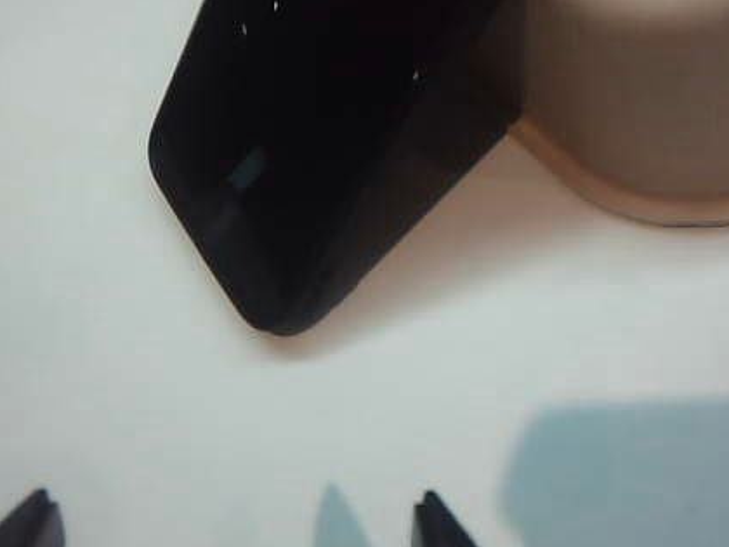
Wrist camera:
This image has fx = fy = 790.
The cream tray seen at (717,59) lies to the gripper's right.
To be level with the cream tray seen at (717,59), the gripper must still advance 0.071 m.
In the wrist camera image, pointing straight at the cream tray seen at (717,59) requires the gripper to move up.
